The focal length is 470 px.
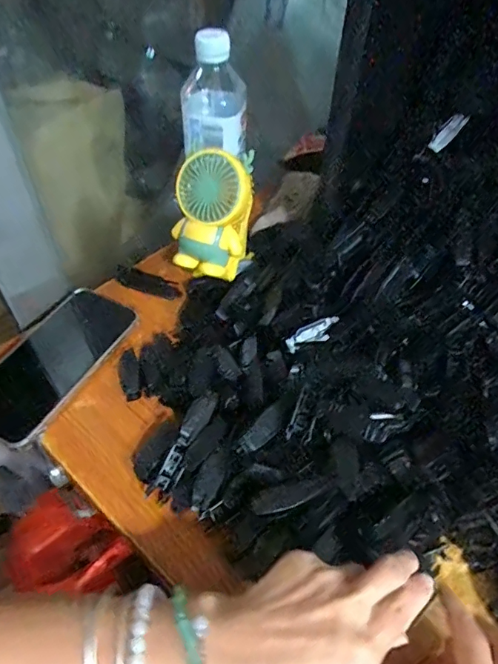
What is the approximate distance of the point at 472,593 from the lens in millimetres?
326

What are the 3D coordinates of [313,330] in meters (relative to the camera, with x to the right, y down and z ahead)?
(0.052, -0.001, 0.378)

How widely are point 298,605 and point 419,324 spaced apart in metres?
0.237

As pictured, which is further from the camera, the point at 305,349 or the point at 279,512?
the point at 305,349

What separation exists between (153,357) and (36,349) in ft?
0.565

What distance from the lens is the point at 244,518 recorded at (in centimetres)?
33.3

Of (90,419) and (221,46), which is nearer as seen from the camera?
(90,419)

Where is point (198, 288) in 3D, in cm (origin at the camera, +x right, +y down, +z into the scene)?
(-5.3, -4.6, 49.3)

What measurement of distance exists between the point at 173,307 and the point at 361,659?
1.159 feet

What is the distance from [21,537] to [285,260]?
0.654m

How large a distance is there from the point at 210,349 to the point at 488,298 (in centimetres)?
25.8

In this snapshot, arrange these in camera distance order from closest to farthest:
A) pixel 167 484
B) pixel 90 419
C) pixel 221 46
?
1. pixel 167 484
2. pixel 90 419
3. pixel 221 46

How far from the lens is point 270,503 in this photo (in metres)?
0.330

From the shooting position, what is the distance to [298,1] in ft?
2.955

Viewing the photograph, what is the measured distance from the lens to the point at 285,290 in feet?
1.416

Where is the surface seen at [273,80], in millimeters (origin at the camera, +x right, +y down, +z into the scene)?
(54, -546, 1015)

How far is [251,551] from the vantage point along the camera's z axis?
12.82 inches

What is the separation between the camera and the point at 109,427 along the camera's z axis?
0.399 m

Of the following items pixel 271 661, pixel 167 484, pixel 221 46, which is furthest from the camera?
pixel 221 46

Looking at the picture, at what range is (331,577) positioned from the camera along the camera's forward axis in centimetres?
25.5

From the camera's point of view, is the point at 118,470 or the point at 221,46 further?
the point at 221,46

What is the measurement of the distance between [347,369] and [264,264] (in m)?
0.174

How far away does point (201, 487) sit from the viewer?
13.33 inches
